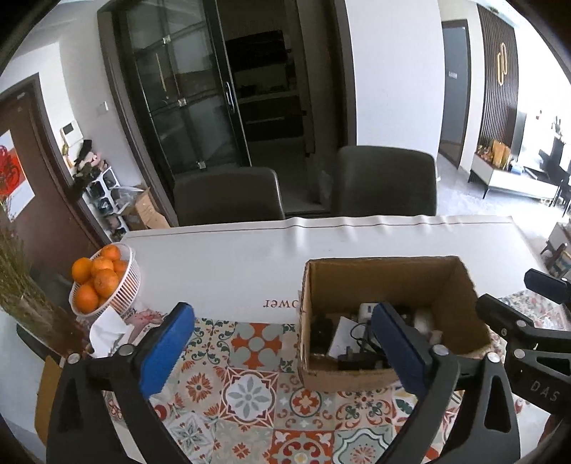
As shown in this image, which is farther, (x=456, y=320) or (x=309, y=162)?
(x=309, y=162)

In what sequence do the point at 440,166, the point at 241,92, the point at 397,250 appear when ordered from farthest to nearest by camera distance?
the point at 241,92, the point at 440,166, the point at 397,250

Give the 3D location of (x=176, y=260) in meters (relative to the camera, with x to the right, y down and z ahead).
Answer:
(-0.290, 0.048, 0.545)

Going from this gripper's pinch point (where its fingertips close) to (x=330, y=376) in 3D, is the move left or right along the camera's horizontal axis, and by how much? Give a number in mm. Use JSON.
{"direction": "right", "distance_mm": 47}

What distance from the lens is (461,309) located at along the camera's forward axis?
0.227 meters

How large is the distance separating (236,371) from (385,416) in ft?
0.854

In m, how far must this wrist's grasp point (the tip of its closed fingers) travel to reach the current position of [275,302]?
0.302

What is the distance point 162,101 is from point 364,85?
130.7cm

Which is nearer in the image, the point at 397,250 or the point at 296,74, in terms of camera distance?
the point at 397,250

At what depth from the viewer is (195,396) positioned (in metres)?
0.293

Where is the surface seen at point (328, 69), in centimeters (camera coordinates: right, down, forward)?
(28.6, -108.1, 103.6)

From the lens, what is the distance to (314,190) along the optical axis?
1.745 meters

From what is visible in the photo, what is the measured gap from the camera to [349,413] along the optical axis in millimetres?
249

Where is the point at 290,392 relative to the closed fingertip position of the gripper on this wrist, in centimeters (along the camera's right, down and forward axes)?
(1.2, 20.3, 16.1)

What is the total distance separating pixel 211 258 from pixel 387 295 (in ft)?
1.339

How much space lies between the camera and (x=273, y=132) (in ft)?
9.667

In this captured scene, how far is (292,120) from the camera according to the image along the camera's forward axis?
2791 millimetres

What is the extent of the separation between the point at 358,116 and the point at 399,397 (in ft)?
4.240

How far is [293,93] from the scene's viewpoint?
251.2cm

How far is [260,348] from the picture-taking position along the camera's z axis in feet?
1.163

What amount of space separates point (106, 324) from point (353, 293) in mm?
427

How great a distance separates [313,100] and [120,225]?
1828 mm

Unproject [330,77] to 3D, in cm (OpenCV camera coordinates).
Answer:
(29.8, -104.0, 107.7)

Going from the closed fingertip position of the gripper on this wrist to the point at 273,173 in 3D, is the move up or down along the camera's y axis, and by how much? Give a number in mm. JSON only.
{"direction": "up", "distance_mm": 228}

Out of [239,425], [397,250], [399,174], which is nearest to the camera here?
[239,425]

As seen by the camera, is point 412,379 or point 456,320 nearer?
point 412,379

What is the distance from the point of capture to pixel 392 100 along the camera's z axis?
0.953 metres
